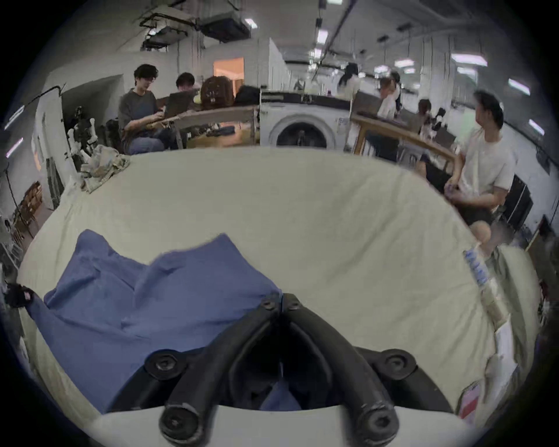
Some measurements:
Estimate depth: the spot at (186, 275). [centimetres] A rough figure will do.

20cm

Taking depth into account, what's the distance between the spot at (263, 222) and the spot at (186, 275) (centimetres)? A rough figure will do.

17cm

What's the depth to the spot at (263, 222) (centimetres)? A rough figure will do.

31cm

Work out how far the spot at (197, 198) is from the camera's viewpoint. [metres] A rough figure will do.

0.37m

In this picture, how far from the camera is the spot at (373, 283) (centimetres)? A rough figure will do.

22cm

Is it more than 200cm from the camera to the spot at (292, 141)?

Nope

